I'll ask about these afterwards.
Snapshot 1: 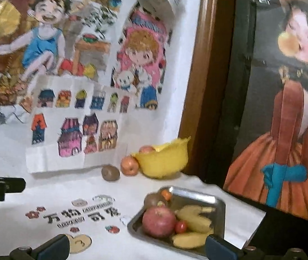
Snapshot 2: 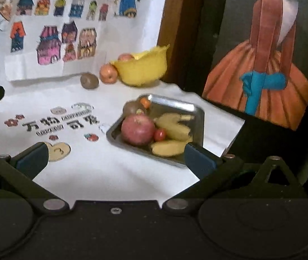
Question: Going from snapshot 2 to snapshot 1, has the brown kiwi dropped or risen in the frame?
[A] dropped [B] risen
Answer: A

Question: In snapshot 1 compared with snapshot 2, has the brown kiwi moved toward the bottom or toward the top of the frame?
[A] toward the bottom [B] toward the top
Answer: A

